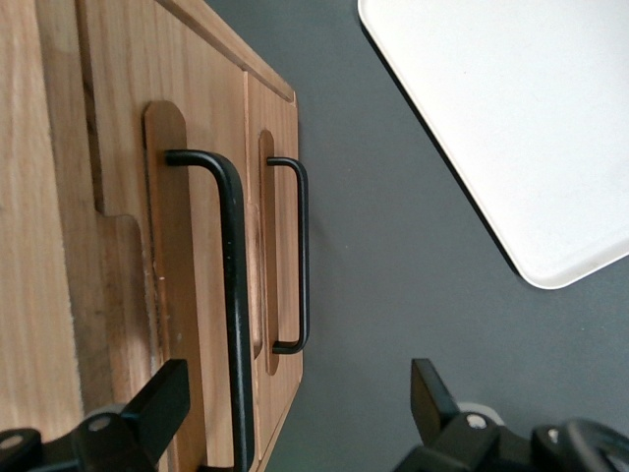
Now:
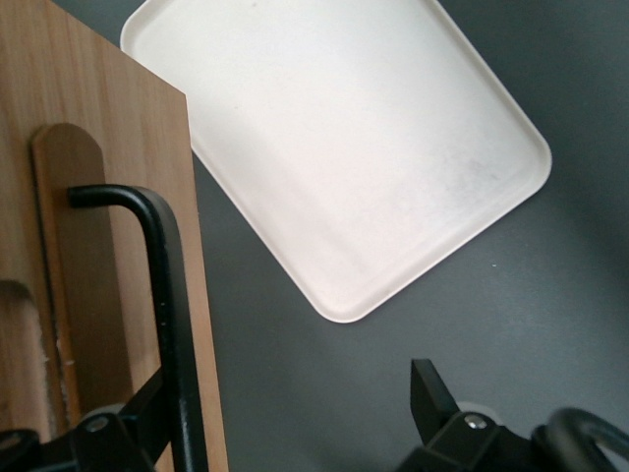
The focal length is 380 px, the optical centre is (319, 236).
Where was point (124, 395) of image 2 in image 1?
moved
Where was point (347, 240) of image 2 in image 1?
[559, 211]
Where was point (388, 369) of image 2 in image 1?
[580, 337]
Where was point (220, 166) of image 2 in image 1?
[440, 129]
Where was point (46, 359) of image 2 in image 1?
moved
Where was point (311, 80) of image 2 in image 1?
[548, 48]
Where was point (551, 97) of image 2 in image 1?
out of view
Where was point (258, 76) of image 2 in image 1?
[493, 41]
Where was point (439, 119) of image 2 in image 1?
out of view
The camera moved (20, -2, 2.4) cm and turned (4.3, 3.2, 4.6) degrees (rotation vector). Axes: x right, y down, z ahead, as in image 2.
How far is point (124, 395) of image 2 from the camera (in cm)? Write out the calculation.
Match in image 1: it moved, so can't triangulate
Estimated depth ≈ 14.9 cm
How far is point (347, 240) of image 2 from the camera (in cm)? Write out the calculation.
Match in image 1: (559, 211)
Lens distortion: small
Corrected for the turn = (559, 211) rotated by (-4.3, -3.2, -4.6) degrees = (528, 222)
Parallax in x = 528 − 347 = 181 px
Pixels from centre = 528 − 319 = 209 px
Depth = (focal length × move right − pixels from centre × move ahead) / parallax = (380 × 20 − 209 × 2.4) / 181 = (7600 − 501.6) / 181 = 7098.4 / 181 = 39.2 cm
